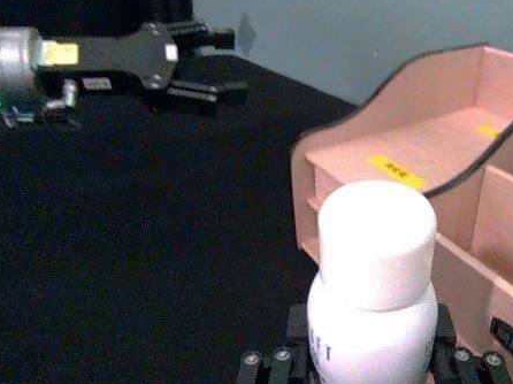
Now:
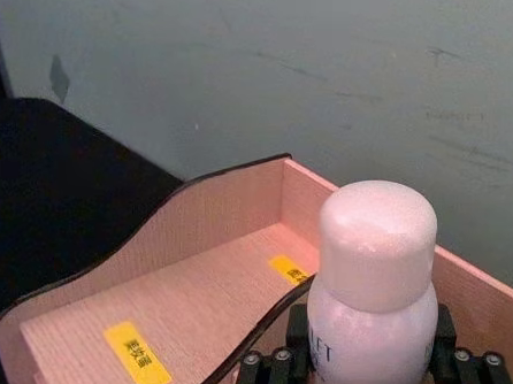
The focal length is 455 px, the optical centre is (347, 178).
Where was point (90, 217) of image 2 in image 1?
[294, 129]
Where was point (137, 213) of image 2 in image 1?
hidden
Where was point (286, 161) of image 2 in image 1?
[485, 48]
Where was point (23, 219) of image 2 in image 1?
[245, 129]
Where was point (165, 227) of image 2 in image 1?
[397, 92]
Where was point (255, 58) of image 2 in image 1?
out of view
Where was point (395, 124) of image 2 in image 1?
out of view
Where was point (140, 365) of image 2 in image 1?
[401, 175]
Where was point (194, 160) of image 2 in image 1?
[372, 86]
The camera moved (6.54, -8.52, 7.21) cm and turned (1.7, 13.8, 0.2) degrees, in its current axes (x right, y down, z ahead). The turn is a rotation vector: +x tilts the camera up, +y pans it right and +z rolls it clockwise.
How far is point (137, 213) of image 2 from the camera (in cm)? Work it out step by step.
In image 1: hidden, so can't triangulate
Depth by eye ≈ 48.0 cm
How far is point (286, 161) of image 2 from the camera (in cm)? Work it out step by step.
In image 1: (485, 48)
Lens distortion: small
With the camera's turn undone = (485, 48) rotated by (-1.7, -13.8, -0.2) degrees = (370, 67)
Parallax in y = 67 − 161 = -94 px
Pixels from centre = 67 − 178 = -111 px
Depth = (focal length × move down − pixels from centre × move ahead) ÷ parallax = (455 × (-8.52) − (-111) × 7.21) ÷ (-94) = (-3876.6 − (-800.31)) ÷ (-94) = -3076.29 ÷ (-94) = 32.7 cm
